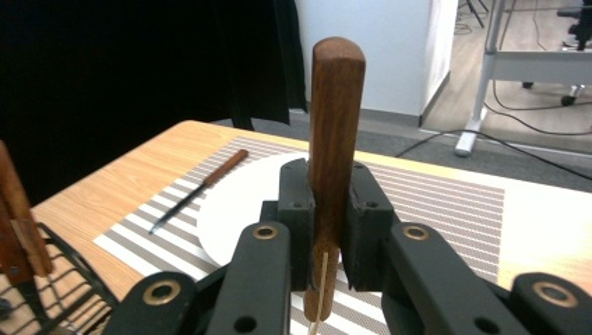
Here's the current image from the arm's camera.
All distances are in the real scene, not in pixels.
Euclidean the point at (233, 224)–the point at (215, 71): 1.41m
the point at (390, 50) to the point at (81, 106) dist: 1.50m
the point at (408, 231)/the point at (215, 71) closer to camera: the point at (408, 231)
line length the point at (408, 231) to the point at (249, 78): 1.65m
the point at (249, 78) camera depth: 1.62m
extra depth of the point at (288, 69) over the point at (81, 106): 0.85m
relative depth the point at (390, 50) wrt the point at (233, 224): 1.30m
